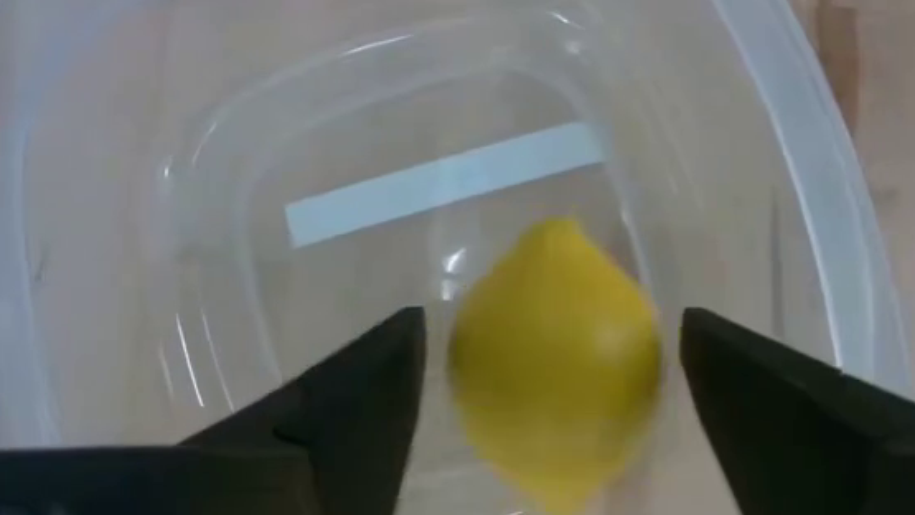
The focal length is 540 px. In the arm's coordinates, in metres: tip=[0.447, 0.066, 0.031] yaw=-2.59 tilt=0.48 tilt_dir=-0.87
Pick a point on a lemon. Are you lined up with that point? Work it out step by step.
Lemon: pixel (556, 362)
Spot straight below the gripper: (567, 331)
Error right in the picture ≈ -0.002 m
Error up in the picture ≈ -0.006 m
Picture right, in the arm's axes = (cos(yaw), sin(yaw)) = (cos(-2.59), sin(-2.59)) = (-0.852, -0.524)
Picture up, in the arm's axes = (-sin(yaw), cos(yaw)) = (0.524, -0.852)
Move = error right × picture right + error up × picture up = -0.002 × (-0.852, -0.524) + (-0.006) × (0.524, -0.852) = (-0.001, 0.006) m
Goal = tip + move = (0.447, 0.066) + (-0.001, 0.006) = (0.446, 0.072) m
Distance to move = √((-0.001)² + 0.006²) = 0.006 m
Lined up (within 0.02 m)? 0.006 < 0.02, so yes
